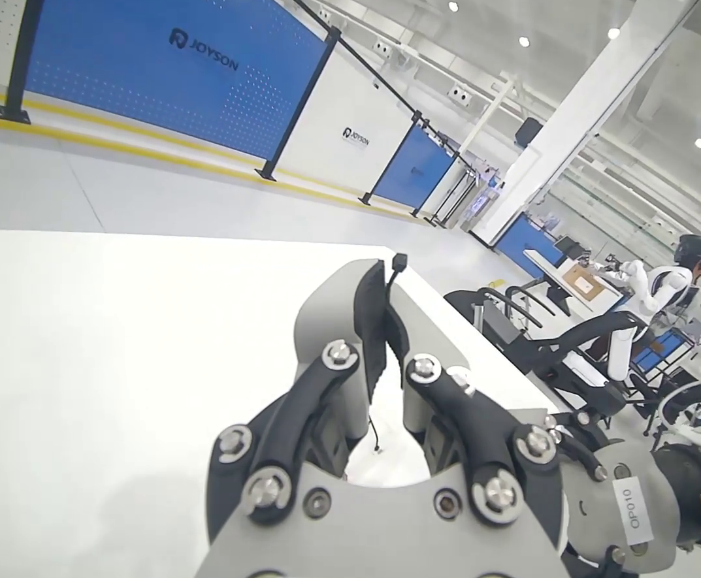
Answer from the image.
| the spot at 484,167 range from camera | 467.9 cm |
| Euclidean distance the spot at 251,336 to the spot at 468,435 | 33.2 cm |
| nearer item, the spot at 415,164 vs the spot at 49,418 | The spot at 49,418 |
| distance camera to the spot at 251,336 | 37.0 cm |
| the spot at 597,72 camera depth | 300.6 cm |
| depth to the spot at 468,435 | 6.9 cm |
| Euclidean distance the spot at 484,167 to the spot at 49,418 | 540.4 cm |
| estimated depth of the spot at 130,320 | 30.3 cm |
